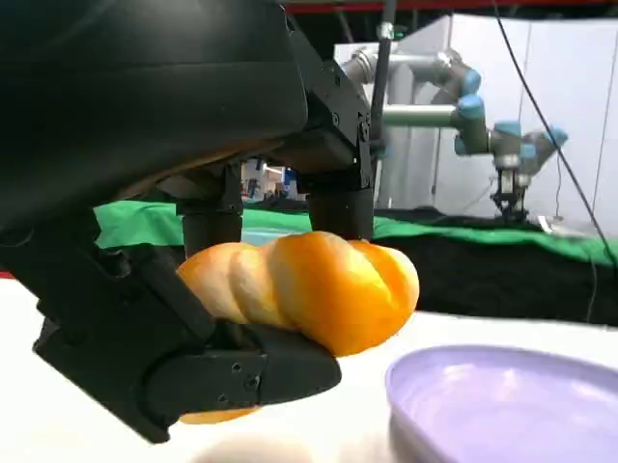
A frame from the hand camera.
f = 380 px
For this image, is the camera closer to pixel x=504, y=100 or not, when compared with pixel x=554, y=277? Nope.
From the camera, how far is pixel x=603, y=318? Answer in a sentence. I'd estimate 25.5 inches.
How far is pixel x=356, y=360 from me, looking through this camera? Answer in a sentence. It's about 13.0 inches away.
